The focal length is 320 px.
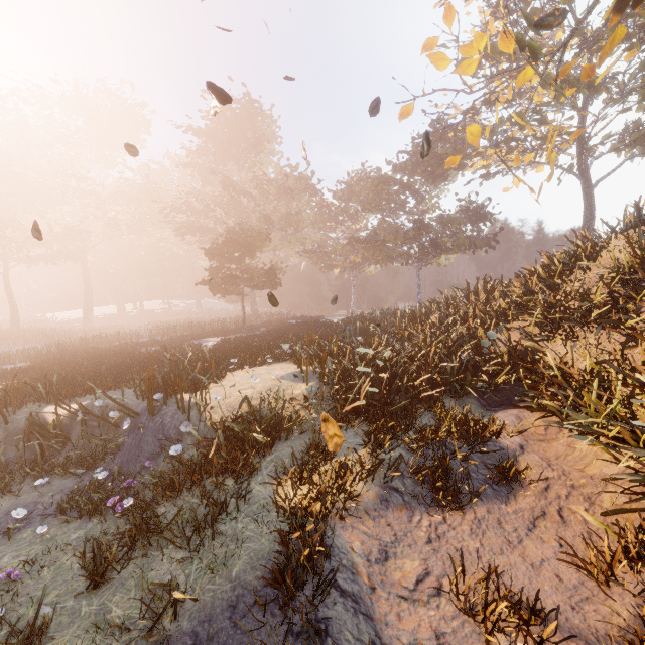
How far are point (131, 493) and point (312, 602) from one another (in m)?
4.06

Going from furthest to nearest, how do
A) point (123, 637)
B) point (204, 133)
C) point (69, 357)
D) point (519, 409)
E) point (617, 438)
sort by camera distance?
point (204, 133) → point (69, 357) → point (519, 409) → point (617, 438) → point (123, 637)

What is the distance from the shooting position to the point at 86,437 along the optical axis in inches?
323

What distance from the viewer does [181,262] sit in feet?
253

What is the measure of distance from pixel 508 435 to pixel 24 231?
50456 millimetres

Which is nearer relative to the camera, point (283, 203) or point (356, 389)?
point (356, 389)

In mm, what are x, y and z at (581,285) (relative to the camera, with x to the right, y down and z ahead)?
(7477, -1064, 9328)

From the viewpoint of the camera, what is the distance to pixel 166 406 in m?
8.51

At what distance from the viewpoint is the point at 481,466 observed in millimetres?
6043

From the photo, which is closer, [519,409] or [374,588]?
[374,588]

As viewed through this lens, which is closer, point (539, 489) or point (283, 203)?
point (539, 489)

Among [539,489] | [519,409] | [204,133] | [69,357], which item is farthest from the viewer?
[204,133]

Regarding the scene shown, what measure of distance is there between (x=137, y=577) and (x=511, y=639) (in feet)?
15.1

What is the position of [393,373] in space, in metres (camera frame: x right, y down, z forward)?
(2.10, 1.51, 9.54)

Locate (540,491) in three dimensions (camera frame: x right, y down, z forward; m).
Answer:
(3.65, 2.83, 5.40)

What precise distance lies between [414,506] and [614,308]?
727 cm

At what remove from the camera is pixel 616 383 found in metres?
6.09

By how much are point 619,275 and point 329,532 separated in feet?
29.3

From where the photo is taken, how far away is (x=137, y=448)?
23.9 feet

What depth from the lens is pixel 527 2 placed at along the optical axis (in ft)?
79.1

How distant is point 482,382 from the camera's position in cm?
945

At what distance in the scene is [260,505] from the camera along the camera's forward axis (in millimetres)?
5137

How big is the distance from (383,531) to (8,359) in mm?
29570
